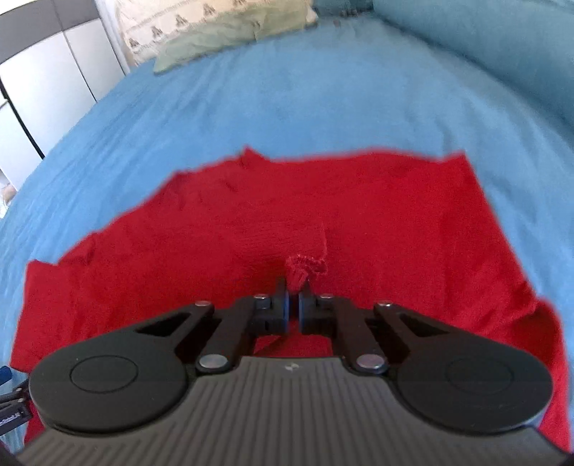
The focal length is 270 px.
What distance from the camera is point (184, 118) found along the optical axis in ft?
1.337

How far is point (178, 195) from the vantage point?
0.830 feet

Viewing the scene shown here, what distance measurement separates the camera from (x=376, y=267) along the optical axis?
0.531 ft

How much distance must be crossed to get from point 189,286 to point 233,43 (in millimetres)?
907

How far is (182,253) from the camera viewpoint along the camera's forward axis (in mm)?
184

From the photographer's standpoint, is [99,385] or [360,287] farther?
[360,287]

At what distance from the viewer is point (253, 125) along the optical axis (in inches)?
12.77

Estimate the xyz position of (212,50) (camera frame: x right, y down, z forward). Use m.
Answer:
(-0.284, -0.629, 0.762)

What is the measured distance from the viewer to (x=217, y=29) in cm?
75.4

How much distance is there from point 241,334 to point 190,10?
1448 mm

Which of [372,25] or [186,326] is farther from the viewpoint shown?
[372,25]

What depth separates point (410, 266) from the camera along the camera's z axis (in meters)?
0.157

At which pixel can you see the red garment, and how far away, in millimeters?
(305, 267), 148 millimeters

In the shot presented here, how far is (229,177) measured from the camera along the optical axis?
0.253 metres

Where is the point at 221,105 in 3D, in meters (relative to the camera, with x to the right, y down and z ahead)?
(-0.122, -0.207, 0.409)

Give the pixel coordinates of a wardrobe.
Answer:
(47,82)

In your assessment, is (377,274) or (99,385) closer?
(99,385)

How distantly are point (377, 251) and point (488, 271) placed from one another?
0.258ft

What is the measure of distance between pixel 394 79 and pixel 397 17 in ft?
1.522
